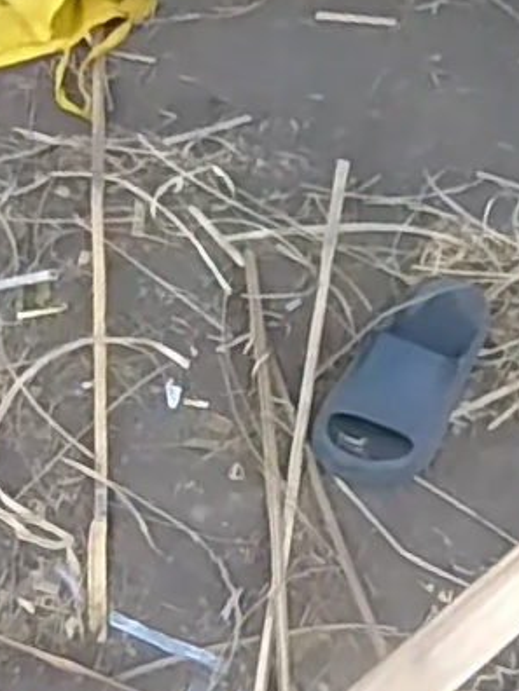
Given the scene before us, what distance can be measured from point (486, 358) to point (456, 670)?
0.745 m

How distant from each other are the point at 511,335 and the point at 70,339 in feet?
1.643

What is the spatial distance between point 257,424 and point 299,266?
23.5 cm

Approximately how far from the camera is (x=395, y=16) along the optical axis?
153.8 centimetres

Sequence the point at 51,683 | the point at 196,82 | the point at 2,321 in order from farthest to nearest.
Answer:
the point at 196,82 > the point at 2,321 > the point at 51,683

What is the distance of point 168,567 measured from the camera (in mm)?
991

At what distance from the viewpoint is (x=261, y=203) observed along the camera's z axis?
4.297ft

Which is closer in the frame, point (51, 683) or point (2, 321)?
point (51, 683)

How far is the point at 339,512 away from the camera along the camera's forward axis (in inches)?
41.02

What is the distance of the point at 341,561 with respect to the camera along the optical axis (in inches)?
39.85

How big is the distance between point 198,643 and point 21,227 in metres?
0.570

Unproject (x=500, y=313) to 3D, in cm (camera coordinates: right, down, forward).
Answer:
(27.3, -3.1, 122.0)

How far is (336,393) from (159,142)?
461 mm

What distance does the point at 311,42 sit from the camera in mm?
1503

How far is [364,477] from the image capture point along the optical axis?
3.487 ft

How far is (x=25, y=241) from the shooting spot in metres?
1.228

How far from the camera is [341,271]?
123.3 cm

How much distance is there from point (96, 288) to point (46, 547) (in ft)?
1.104

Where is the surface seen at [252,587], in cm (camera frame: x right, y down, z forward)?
(-0.6, 23.9, 98.0)

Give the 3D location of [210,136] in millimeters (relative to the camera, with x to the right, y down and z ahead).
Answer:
(-68, -268, 1381)

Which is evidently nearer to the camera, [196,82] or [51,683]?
[51,683]

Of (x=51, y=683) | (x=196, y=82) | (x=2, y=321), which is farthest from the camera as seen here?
(x=196, y=82)
